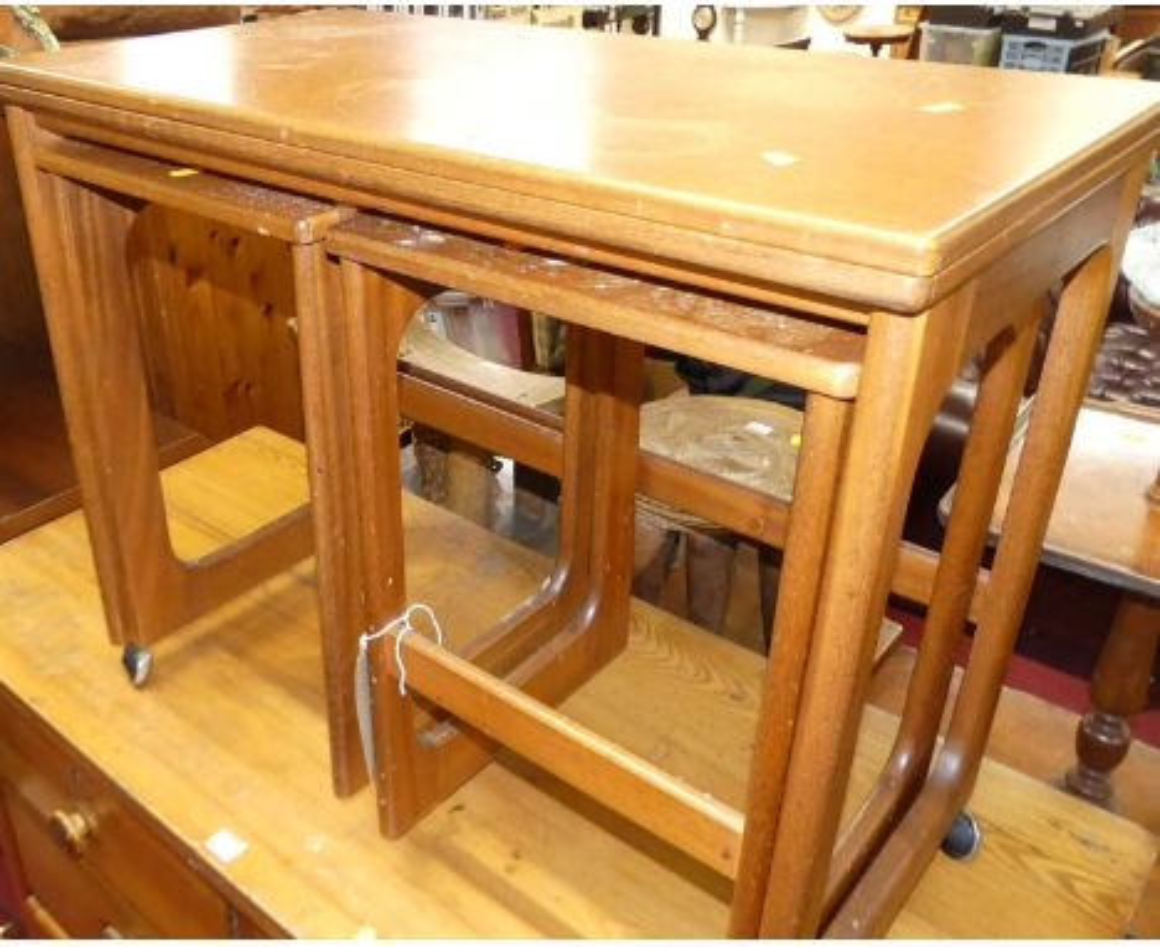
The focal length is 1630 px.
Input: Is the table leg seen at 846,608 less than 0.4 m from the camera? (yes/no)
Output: No
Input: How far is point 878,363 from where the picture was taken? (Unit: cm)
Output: 92.2 cm
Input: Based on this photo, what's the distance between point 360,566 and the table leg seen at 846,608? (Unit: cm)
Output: 41.9 cm
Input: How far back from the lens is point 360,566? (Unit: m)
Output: 1.240 m
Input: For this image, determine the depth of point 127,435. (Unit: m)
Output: 1.454 m
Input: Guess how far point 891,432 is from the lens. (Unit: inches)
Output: 36.6 in
